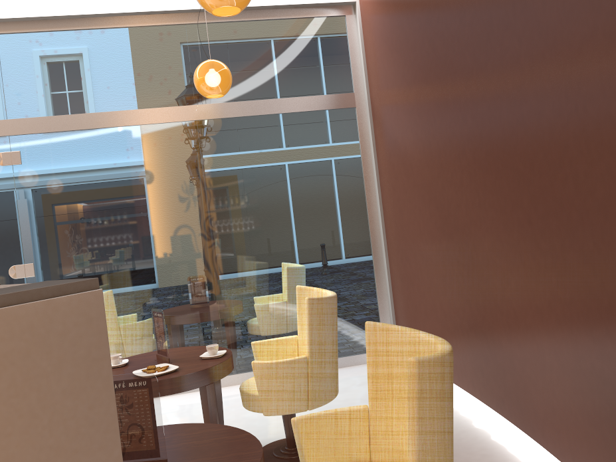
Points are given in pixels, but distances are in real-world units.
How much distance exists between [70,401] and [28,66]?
5.43 m

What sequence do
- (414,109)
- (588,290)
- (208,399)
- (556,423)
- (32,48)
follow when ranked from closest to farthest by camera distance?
(588,290) < (556,423) < (208,399) < (414,109) < (32,48)

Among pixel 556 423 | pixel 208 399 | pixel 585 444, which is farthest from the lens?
pixel 208 399

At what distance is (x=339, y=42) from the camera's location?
5.73m

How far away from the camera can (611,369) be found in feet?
7.83

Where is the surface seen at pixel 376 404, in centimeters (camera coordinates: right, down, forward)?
(28, 71, 241)

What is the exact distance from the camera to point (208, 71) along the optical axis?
443 centimetres

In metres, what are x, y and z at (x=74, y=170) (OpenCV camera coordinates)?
(-2.09, -0.54, 5.27)

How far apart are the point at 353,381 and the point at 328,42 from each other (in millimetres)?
3202

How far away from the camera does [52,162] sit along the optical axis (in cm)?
524

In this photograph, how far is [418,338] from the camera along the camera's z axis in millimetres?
2264

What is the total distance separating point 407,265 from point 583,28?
3134mm

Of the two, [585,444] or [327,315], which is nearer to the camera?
[585,444]

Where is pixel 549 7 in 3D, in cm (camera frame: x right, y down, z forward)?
(105, -97, 255)

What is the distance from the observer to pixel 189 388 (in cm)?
333

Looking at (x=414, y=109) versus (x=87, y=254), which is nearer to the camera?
(x=414, y=109)

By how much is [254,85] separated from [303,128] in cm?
62

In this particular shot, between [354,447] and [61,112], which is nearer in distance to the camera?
[354,447]

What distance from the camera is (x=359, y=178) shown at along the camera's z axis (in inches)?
227

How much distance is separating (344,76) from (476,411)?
3.30m

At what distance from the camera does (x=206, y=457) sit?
6.84ft

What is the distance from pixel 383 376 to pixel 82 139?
3.97m

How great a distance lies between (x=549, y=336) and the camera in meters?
2.96
